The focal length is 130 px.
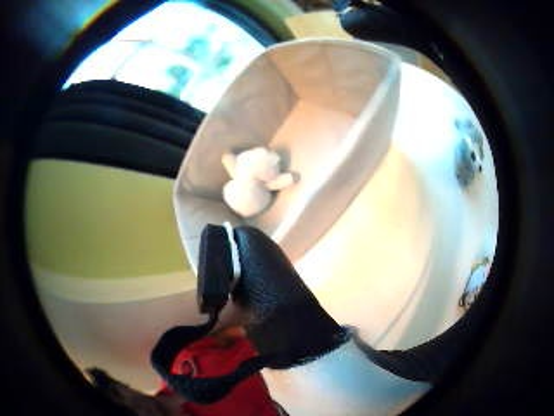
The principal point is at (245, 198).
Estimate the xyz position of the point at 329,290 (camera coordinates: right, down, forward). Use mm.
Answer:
(152, 166, 188)

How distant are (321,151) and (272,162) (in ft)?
0.32

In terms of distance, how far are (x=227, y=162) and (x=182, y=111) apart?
0.47 m

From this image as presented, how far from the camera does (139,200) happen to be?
1.138 ft

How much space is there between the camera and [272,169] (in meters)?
0.26

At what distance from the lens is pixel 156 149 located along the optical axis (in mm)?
432

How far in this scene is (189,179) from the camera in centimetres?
28.3

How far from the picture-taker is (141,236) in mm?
356

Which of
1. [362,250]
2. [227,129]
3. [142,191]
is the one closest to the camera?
[362,250]

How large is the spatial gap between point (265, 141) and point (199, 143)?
0.506 ft

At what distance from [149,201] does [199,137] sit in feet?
0.93

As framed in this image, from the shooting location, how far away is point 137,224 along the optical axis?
347 mm

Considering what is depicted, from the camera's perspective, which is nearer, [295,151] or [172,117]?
[295,151]

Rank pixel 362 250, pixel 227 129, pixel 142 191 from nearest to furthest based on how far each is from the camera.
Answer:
pixel 362 250
pixel 227 129
pixel 142 191

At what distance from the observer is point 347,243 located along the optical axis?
187 mm

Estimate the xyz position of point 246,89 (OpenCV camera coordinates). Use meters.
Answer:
(0.001, -0.220, 0.220)

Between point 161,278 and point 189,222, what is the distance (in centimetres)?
27.1

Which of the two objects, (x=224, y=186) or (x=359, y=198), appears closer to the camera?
(x=359, y=198)

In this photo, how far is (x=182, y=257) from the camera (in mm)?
468

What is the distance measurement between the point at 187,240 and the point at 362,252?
0.982 ft

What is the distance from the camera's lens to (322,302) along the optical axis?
190 millimetres

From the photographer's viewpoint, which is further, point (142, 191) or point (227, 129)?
point (142, 191)

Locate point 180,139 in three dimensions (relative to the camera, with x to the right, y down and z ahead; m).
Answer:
(-0.267, -0.245, 0.489)
